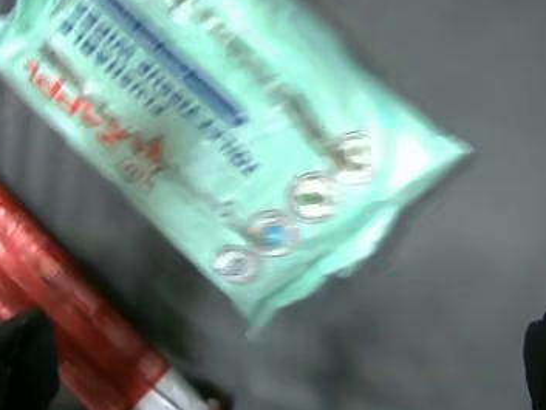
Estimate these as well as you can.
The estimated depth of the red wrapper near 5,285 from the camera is 158 mm.
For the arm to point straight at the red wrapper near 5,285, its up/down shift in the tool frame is 33 mm down.
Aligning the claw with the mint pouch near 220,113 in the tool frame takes 19 mm left and 26 mm up.
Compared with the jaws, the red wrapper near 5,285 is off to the left.
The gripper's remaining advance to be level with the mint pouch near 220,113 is 51 mm.
